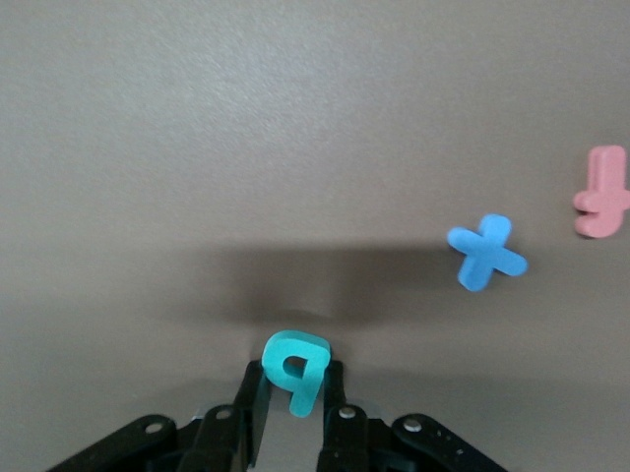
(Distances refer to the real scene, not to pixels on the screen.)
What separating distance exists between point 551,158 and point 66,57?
185 millimetres

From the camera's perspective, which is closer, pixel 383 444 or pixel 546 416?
pixel 383 444

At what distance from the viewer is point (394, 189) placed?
5.73 inches

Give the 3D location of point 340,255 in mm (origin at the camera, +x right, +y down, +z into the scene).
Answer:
(9, 6, 150)

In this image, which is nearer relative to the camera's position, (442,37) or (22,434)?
(442,37)

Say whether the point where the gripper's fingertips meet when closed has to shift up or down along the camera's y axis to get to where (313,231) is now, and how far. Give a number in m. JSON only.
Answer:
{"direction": "up", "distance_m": 0.066}

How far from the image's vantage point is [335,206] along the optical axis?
14.7 cm

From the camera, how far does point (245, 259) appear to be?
0.15m

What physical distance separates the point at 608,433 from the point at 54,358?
23.4 cm

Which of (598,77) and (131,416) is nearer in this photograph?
(598,77)

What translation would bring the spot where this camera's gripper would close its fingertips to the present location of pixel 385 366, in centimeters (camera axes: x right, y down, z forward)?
(3.8, -1.0, -0.8)

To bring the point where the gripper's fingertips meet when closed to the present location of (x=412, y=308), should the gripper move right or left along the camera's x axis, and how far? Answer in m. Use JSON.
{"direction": "right", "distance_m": 0.048}

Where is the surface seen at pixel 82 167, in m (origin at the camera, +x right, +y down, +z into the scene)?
(-0.091, -0.028, 0.146)

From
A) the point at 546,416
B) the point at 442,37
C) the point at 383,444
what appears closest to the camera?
the point at 383,444

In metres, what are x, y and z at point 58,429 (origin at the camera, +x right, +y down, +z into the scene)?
(-0.111, 0.081, 0.163)

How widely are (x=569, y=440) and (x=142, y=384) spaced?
18.2 centimetres

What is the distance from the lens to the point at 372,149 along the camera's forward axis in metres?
0.14

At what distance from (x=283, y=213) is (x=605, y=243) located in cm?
12.6

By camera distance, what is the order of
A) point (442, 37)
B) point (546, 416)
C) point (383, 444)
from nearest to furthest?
point (383, 444) < point (442, 37) < point (546, 416)

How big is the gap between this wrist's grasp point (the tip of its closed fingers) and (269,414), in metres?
0.02

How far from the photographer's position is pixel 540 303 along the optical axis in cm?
15.1

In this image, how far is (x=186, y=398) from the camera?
0.16 metres

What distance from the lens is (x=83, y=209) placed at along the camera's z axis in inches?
5.84

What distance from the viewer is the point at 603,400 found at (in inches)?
6.19

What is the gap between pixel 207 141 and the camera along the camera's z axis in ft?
0.47

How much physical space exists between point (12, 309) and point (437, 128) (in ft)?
0.60
